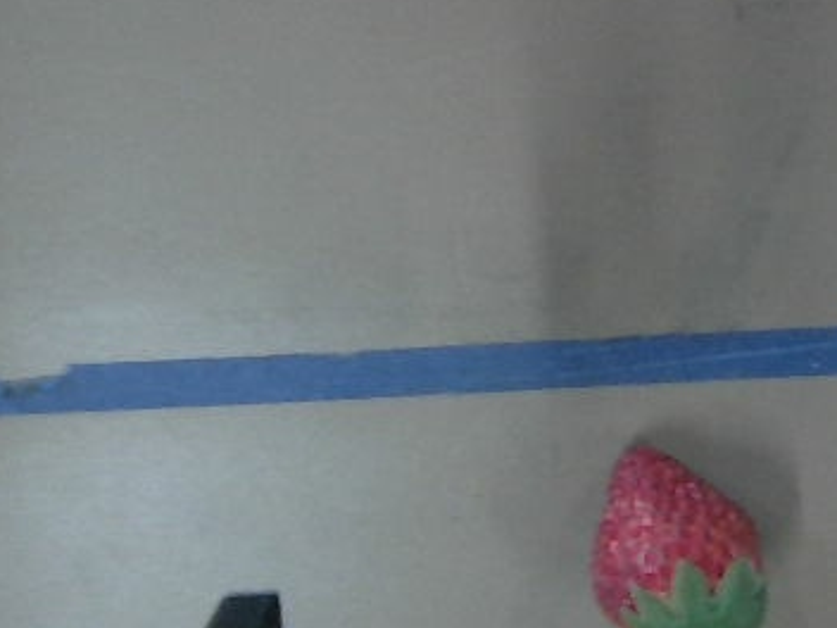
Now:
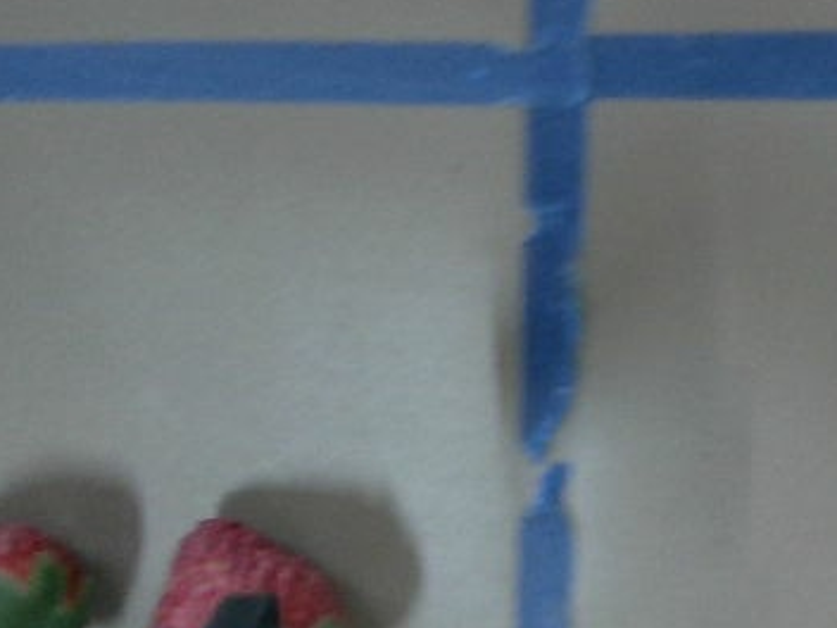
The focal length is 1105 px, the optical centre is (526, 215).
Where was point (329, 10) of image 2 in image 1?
out of view
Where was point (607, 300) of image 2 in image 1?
out of view
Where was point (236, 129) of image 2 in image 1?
out of view
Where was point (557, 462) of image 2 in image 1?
out of view
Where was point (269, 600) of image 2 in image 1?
on the gripper
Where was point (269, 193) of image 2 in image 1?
out of view
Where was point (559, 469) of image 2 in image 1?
out of view
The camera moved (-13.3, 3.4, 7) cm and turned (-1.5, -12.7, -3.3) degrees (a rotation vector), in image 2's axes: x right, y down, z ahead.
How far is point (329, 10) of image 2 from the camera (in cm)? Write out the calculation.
In image 1: out of view, so can't triangulate
Depth ≈ 17.6 cm
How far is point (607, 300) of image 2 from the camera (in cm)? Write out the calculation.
In image 1: out of view, so can't triangulate
Depth ≈ 17.4 cm
